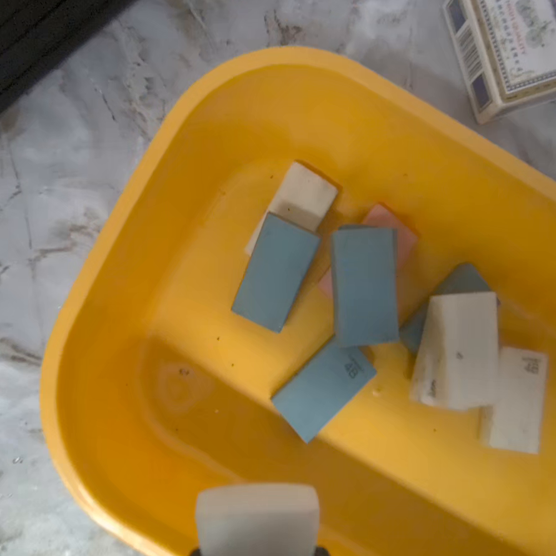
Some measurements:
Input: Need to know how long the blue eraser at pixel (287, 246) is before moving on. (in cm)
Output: 4 centimeters.
